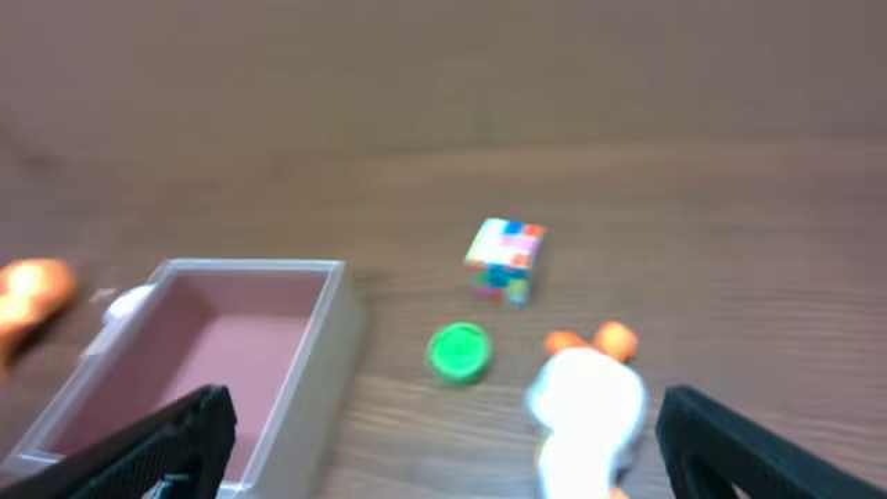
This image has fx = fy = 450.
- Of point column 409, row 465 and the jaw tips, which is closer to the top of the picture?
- the jaw tips
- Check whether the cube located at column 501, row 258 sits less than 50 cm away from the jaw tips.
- yes
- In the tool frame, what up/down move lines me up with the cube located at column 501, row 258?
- down by 11.2 cm
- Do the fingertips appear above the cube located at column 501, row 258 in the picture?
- no
